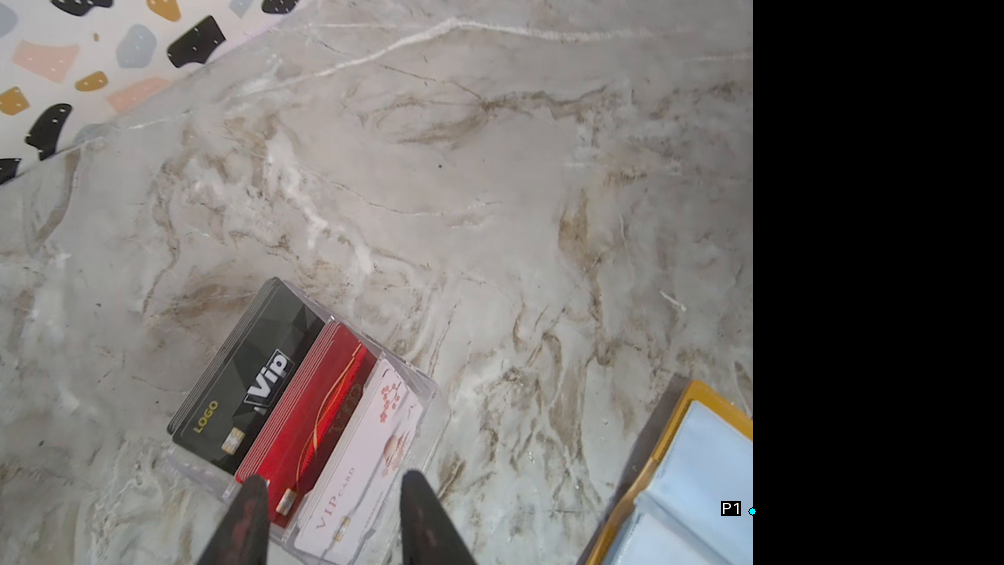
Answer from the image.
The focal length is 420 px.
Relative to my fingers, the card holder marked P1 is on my right.
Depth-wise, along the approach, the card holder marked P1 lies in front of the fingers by 8.4 centimetres.
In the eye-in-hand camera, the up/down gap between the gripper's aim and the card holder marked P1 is 12.7 centimetres down.
